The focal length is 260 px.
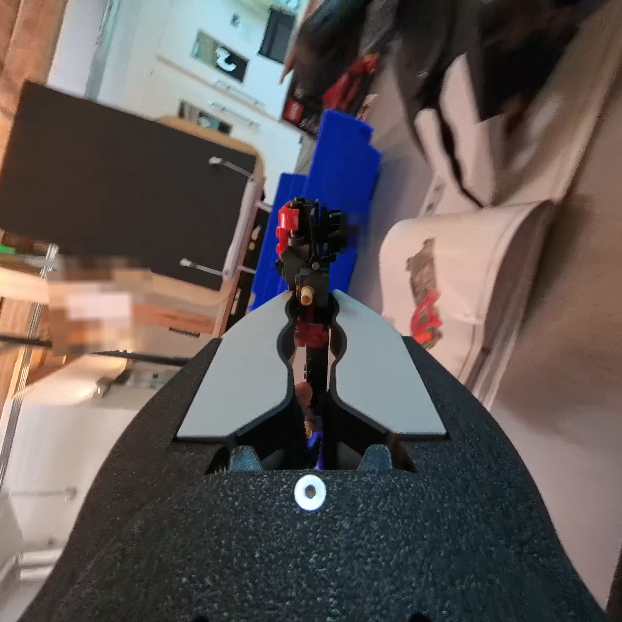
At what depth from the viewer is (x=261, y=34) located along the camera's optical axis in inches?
164.47

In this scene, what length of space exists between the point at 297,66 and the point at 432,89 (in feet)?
0.336

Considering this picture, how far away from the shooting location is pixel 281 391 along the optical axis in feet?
0.245

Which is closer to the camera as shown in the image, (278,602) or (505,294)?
(278,602)

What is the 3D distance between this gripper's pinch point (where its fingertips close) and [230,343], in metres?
0.062

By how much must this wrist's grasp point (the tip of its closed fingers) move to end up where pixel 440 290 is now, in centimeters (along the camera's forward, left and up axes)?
(6.2, -10.3, 0.7)

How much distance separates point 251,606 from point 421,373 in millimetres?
64

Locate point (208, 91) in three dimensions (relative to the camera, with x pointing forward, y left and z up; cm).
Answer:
(404.5, 159.4, 340.2)

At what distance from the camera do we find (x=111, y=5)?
3.358m

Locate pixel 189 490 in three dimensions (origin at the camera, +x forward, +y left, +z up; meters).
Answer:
(0.050, 0.023, -0.035)

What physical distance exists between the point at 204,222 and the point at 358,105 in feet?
1.270

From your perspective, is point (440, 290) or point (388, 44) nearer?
point (440, 290)

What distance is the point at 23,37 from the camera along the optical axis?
2875 mm

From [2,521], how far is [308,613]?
6425mm

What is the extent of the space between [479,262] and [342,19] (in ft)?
0.576

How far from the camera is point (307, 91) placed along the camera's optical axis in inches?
7.49

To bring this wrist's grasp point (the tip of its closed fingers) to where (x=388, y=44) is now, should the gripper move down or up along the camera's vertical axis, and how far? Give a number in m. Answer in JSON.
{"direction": "up", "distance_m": 0.458}

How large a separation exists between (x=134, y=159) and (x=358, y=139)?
0.439 meters

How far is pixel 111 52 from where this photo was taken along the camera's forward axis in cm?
358.0

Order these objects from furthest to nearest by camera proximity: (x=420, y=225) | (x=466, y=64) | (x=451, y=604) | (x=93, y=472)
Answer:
(x=93, y=472) > (x=420, y=225) > (x=466, y=64) > (x=451, y=604)

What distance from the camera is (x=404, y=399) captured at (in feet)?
0.235

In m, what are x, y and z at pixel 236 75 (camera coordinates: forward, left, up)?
(4.133, 1.188, 3.722)

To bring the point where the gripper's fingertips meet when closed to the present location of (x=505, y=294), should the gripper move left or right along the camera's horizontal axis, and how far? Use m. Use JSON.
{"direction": "right", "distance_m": 0.130}

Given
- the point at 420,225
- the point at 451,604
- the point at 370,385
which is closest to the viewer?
the point at 451,604

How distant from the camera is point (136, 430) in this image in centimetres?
6.5

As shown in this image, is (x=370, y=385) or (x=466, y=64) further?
(x=466, y=64)

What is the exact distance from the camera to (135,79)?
371.6cm
